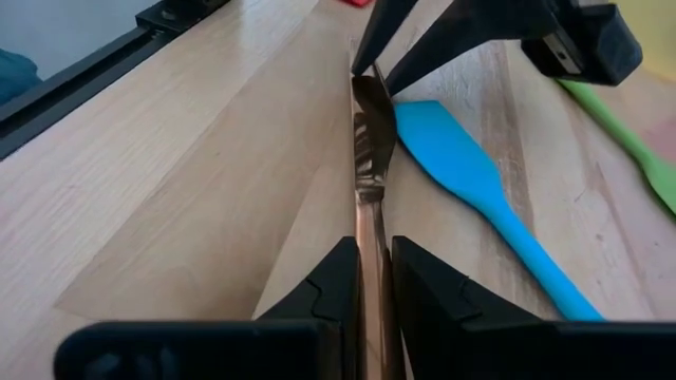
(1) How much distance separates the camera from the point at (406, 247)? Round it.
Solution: The point at (406, 247) sits about 10 centimeters away.
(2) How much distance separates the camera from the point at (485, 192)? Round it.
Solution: The point at (485, 192) sits about 14 centimeters away.
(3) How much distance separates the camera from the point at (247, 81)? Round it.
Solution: The point at (247, 81) sits about 15 centimeters away.
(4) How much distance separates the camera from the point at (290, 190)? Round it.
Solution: The point at (290, 190) sits about 12 centimeters away.
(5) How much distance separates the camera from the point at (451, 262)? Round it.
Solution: The point at (451, 262) sits about 12 centimeters away.
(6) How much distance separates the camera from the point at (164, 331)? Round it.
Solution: The point at (164, 331) sits about 3 centimeters away.
